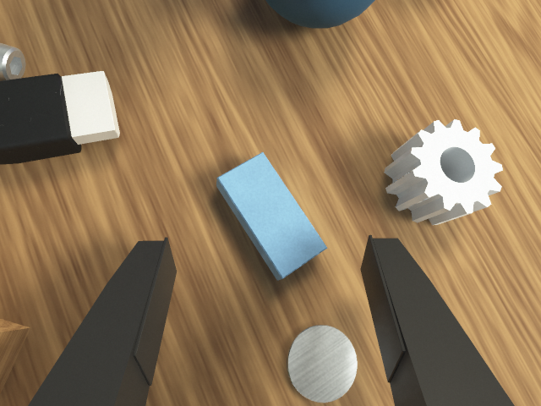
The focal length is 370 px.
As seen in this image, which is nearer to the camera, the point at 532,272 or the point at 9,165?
the point at 9,165

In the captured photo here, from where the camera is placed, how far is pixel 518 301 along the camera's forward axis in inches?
5.87

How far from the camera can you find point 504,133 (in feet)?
0.554

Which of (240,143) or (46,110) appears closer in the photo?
(46,110)

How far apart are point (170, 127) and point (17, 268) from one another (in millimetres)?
71

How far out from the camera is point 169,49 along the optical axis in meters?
0.153

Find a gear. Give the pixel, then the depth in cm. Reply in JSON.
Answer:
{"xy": [431, 180], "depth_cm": 13.2}

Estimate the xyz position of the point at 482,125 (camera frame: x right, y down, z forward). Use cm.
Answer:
(9.6, -3.5, 16.8)

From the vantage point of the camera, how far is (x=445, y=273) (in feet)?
0.482

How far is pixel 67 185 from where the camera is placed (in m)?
0.132

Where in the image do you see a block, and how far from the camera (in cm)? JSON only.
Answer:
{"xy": [270, 216], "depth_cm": 13.0}

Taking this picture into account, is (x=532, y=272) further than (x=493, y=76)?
No

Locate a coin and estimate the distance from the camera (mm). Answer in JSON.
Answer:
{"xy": [321, 363], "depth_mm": 129}

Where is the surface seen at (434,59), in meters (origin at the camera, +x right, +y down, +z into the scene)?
(0.076, -0.067, 0.173)

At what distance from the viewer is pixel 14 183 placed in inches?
5.11

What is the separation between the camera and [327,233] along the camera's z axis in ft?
0.471

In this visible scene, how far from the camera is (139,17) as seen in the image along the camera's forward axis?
154 mm

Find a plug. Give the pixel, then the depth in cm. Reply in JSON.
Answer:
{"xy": [54, 115], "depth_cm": 12.4}

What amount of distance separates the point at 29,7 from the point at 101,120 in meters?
0.065

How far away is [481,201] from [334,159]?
0.056 meters

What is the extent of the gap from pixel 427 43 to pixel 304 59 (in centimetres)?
6.2
